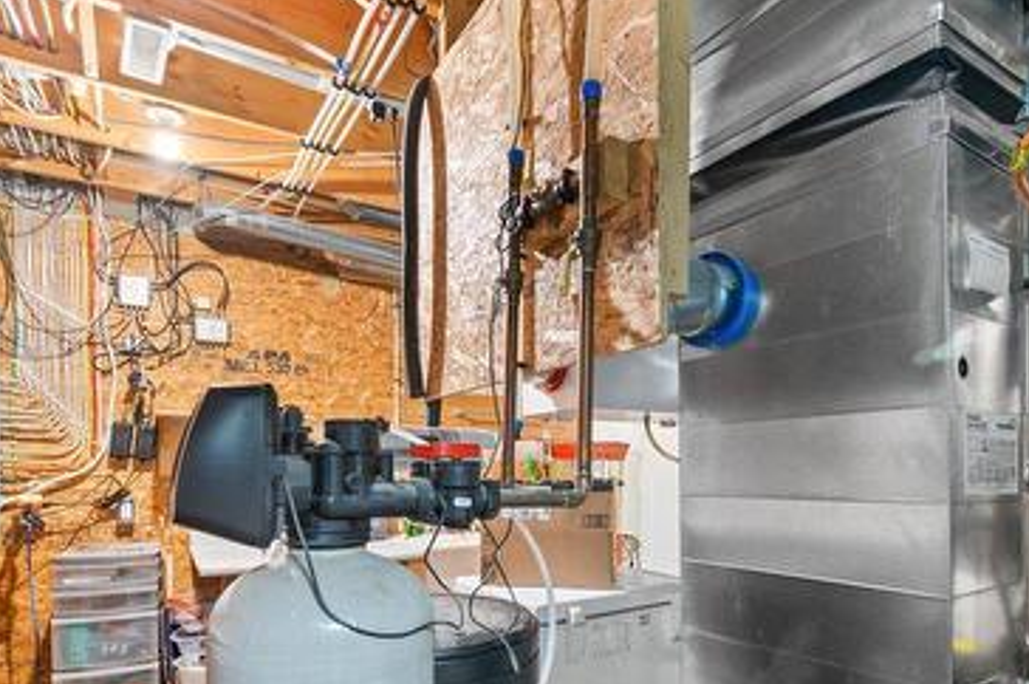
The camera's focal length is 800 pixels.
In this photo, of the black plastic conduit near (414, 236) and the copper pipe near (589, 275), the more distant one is the black plastic conduit.
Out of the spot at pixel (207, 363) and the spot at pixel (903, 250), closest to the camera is the spot at pixel (903, 250).
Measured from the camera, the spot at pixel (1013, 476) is 1.21 m away.
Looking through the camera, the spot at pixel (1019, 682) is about 1.23 m away.
